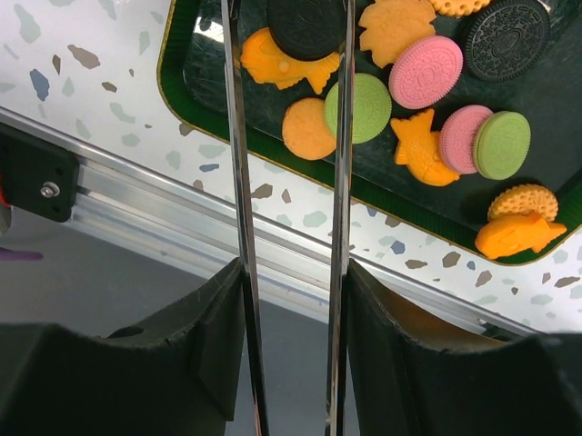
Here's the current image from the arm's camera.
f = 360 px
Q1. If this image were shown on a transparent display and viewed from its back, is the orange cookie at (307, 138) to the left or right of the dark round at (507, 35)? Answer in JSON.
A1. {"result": "right"}

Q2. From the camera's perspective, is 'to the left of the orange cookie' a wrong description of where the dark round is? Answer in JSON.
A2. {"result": "yes"}

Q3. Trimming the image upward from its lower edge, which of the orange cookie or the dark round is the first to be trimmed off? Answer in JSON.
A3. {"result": "the orange cookie"}

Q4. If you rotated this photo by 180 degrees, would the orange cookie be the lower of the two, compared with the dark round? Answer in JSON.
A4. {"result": "no"}

